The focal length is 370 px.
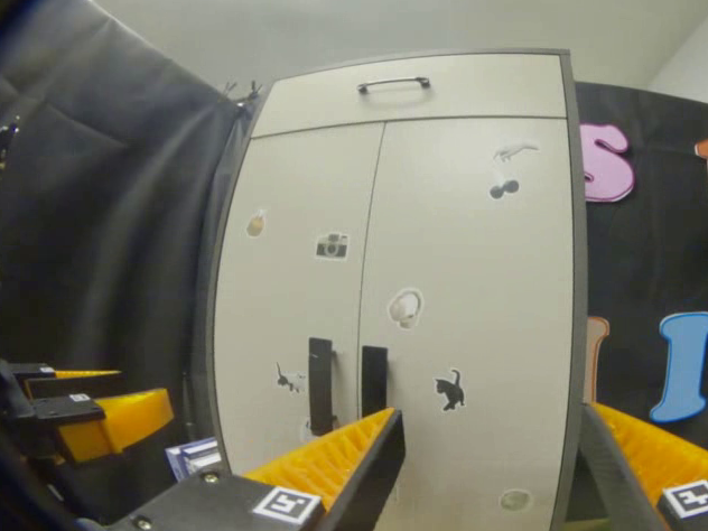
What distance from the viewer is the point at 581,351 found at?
0.332 metres

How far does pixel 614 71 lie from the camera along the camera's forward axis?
4.524 ft

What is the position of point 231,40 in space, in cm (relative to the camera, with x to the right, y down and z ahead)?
(-86.5, -138.6, 163.3)

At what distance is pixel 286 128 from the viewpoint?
0.554 m

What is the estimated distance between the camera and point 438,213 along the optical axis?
1.393 ft

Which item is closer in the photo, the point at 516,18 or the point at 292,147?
the point at 292,147

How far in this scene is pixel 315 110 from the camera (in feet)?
1.771

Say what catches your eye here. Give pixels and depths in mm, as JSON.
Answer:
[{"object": "cabinet", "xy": [397, 322], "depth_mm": 423}]

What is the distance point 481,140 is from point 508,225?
0.137 metres

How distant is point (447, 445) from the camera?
377mm

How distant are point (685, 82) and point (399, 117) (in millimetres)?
1729

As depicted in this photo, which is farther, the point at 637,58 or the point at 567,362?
the point at 637,58

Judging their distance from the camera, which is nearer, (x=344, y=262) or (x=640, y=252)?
(x=344, y=262)

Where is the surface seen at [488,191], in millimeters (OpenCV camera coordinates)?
(159, -104, 403)

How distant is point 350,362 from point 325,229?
0.197 m

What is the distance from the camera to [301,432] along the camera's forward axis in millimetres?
454

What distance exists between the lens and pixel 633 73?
52.14 inches

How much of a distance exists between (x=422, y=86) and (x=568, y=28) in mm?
1557
